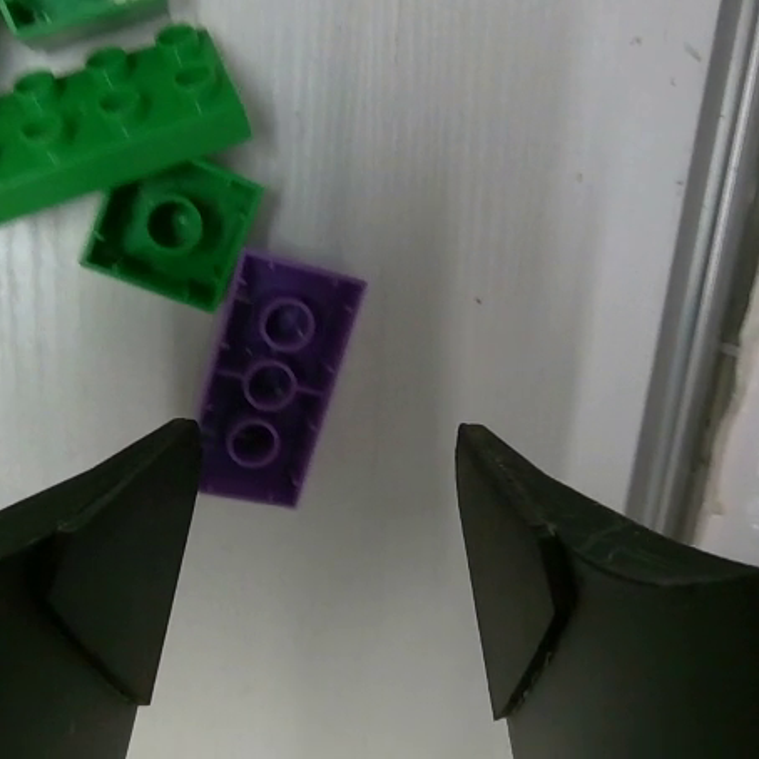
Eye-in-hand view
From end to end, how long is the purple lego? No need to be exact. Reply in plain English.
close to 6 cm
For a 5.2 cm opening, is the purple lego narrow enough? Return a boolean.
True
